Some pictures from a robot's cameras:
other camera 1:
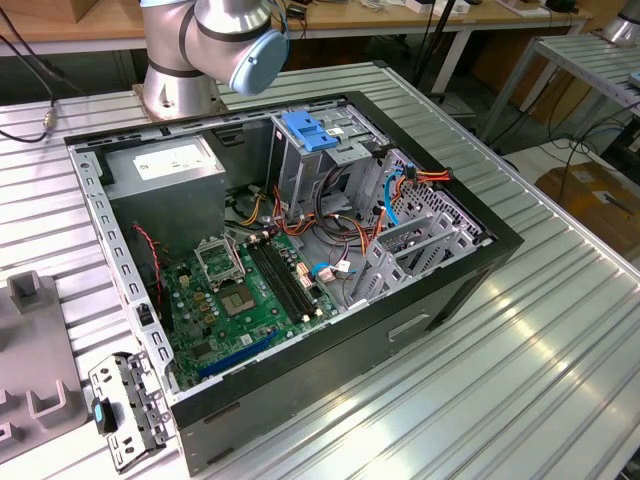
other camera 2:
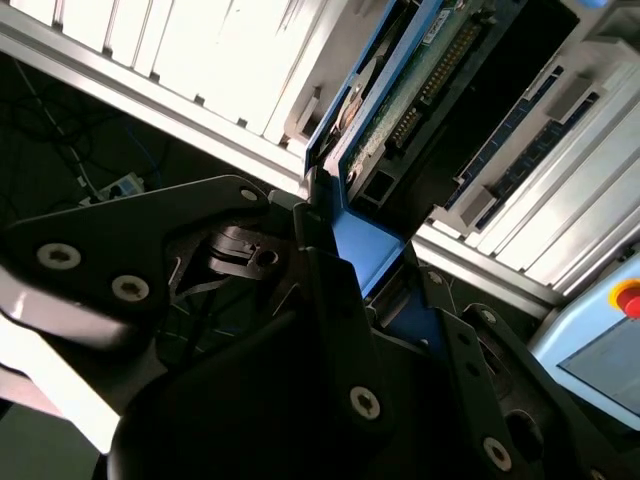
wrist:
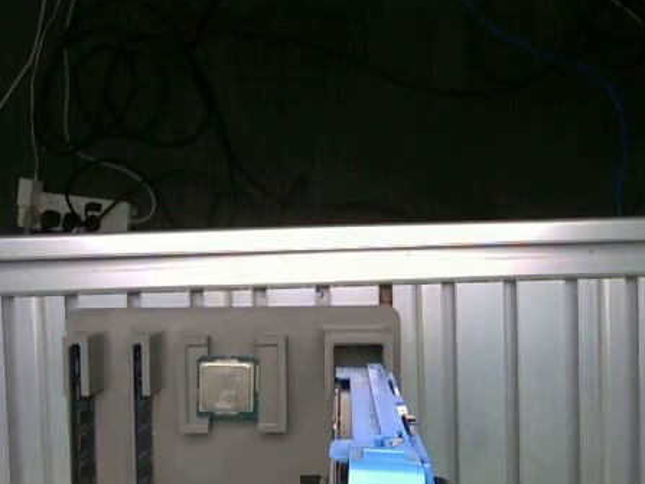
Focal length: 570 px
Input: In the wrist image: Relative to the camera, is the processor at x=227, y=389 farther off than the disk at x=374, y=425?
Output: yes
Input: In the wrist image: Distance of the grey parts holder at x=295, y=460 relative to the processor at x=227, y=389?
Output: 0.063 m
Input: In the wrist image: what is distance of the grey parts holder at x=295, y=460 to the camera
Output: 0.349 m
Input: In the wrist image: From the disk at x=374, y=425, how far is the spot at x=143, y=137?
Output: 1.147 m
